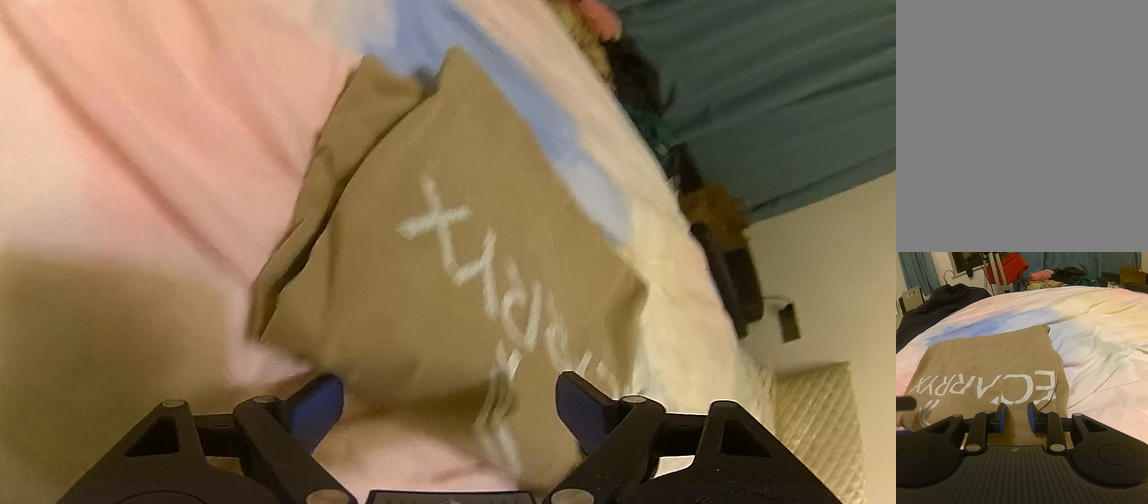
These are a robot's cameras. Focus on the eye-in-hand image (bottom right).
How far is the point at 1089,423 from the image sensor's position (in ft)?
0.265

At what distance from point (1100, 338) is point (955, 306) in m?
0.538

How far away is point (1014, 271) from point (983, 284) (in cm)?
61.9

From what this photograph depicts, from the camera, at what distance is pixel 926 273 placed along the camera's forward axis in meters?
1.202

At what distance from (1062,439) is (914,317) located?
25.98 inches

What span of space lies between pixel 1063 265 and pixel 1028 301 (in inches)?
47.16

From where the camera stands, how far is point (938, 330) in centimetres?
42.0

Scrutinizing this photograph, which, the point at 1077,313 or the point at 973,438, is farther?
the point at 1077,313

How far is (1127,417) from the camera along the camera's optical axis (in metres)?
0.146

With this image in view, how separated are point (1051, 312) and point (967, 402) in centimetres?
31.5

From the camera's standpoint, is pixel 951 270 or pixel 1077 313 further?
pixel 951 270

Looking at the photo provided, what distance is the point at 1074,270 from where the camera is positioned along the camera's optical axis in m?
0.995

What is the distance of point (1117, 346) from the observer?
244 millimetres

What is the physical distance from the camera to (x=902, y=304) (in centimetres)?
81.7

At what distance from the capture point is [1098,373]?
20.8cm

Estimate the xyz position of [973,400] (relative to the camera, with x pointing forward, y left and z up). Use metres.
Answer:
(0.158, 0.056, -0.027)

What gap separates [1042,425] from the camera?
0.094m

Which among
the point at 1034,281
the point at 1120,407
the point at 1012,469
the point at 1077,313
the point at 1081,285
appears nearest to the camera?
the point at 1012,469

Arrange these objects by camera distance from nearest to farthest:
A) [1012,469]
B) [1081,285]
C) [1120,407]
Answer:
[1012,469], [1120,407], [1081,285]

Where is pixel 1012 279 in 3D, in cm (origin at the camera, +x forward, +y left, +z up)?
(102.7, 7.3, 85.1)

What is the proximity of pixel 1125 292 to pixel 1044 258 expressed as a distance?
106.9 centimetres

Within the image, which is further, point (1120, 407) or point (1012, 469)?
point (1120, 407)

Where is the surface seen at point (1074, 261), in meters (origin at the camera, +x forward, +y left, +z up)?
(1.060, -0.566, 1.207)
